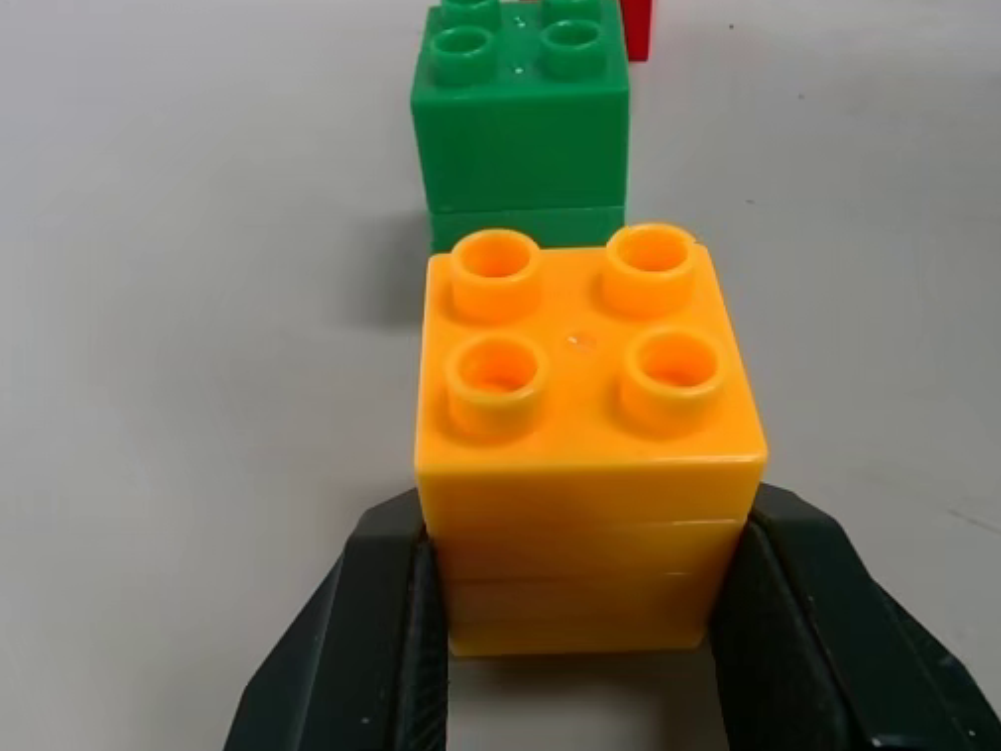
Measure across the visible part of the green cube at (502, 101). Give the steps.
Actual size ≈ 2.7 cm
Edge pixels: (413, 101), (627, 101)
Size in the image = 627 - 413 = 214 px
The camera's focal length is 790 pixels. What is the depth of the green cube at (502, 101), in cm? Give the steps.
Depth = focal length · actual size / size in the image = 790 · 2.7 / 214 = 10.0 cm
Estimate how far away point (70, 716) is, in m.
0.082
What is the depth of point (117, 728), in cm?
8.1
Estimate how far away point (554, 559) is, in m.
0.081
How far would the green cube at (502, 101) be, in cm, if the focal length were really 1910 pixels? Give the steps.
Depth = focal length · actual size / size in the image = 1910 · 2.7 / 214 = 24.1 cm
